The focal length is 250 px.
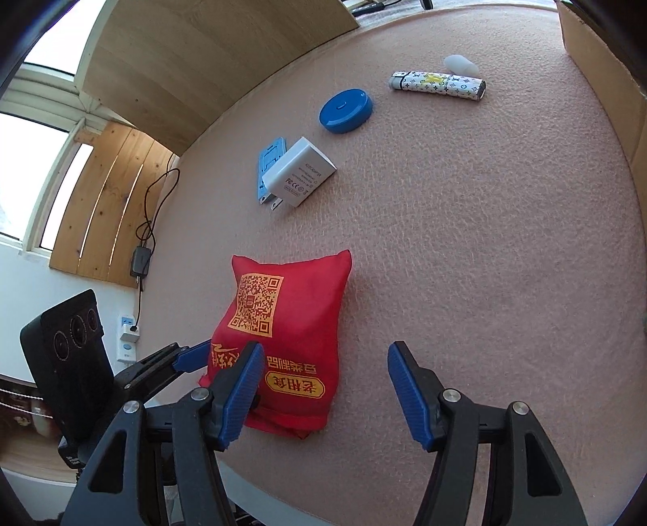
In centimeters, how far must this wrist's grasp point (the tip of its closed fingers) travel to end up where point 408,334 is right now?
4.5

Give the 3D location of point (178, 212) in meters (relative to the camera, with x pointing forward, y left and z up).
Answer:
(0.405, 0.279, 0.131)

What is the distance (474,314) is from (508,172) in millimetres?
87

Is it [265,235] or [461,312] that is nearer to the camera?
[461,312]

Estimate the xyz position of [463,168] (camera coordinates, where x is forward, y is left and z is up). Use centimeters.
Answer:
(12.4, -8.4, 6.9)

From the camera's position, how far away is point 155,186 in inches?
21.87

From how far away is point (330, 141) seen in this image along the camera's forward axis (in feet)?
0.640

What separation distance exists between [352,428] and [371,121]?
22.7 cm

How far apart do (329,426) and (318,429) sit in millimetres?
10

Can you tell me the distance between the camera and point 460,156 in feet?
0.412

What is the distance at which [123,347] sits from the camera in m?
0.433

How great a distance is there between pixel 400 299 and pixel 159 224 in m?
0.573

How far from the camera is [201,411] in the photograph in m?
0.067

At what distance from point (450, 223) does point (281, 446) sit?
195mm

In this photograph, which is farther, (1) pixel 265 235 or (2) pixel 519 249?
(1) pixel 265 235

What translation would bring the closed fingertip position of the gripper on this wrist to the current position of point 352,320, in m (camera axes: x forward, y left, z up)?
(0.022, -0.016, 0.012)

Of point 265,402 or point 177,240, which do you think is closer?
point 265,402

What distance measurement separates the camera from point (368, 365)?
5.45 inches

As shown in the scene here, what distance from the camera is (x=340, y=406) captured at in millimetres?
143

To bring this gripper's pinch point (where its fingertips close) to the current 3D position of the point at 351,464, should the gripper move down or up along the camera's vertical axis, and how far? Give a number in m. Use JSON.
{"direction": "down", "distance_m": 0.081}

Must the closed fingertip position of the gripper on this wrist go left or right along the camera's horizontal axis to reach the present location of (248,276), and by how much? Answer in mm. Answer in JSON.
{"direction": "left", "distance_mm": 47}

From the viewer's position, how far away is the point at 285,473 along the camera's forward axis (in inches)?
6.10

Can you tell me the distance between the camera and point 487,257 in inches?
4.33

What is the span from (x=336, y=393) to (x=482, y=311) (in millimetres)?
99

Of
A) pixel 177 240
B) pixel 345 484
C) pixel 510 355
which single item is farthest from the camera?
pixel 177 240

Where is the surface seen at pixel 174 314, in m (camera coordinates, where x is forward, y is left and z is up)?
(0.323, 0.225, -0.049)

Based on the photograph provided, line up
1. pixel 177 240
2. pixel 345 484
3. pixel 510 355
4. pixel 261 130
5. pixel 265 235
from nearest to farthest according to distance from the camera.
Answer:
1. pixel 510 355
2. pixel 345 484
3. pixel 265 235
4. pixel 261 130
5. pixel 177 240
